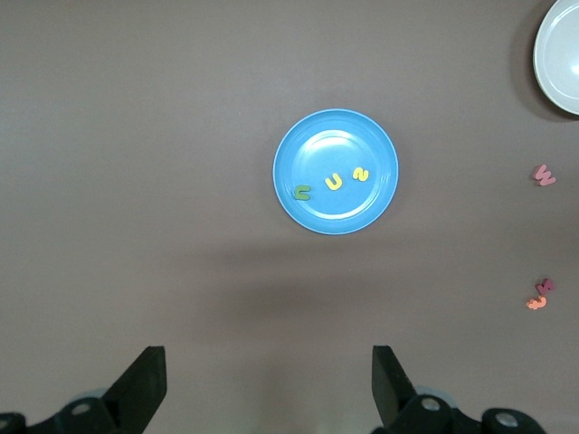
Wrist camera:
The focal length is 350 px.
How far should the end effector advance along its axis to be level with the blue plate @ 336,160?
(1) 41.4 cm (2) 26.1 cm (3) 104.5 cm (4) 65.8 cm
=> 1
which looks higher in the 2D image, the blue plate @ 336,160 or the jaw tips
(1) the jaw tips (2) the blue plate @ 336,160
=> 2
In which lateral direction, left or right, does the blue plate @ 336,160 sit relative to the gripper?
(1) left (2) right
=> 2
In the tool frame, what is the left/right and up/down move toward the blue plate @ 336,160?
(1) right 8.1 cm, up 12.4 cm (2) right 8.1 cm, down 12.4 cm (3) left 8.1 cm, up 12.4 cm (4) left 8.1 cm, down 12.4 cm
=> 1
